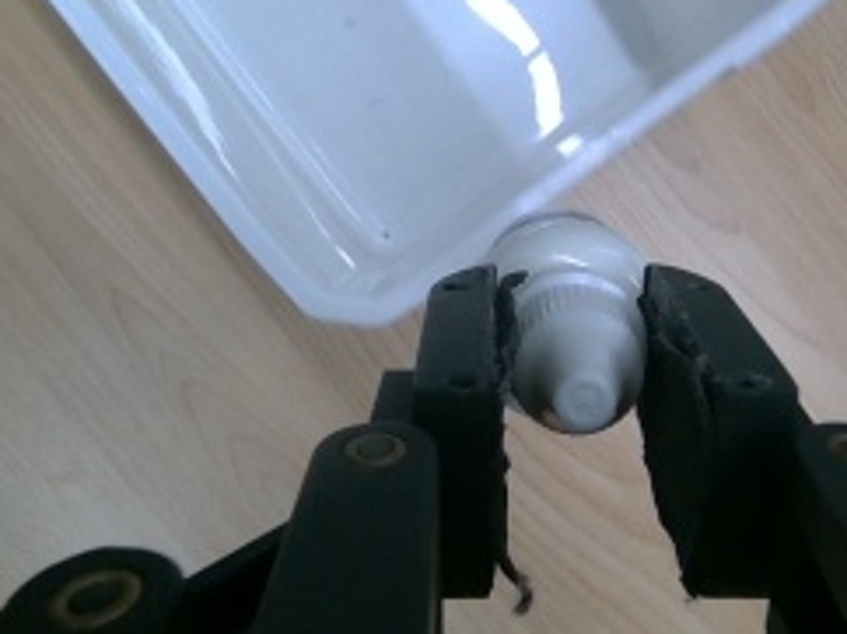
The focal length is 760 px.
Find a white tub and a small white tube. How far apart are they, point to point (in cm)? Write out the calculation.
White tub: at (348, 64), depth ≈ 30.5 cm
Small white tube: at (572, 331), depth ≈ 9.7 cm
Difference across the image ≈ 12.0 cm
Depth difference = 30.5 - 9.7 = 20.8 cm
Distance = sqrt(difference across the image^2 + depth difference^2) = sqrt(12.0^2 + 20.8^2) = 24.0 cm
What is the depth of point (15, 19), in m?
0.293
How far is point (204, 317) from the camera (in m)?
0.310
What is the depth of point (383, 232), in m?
0.312
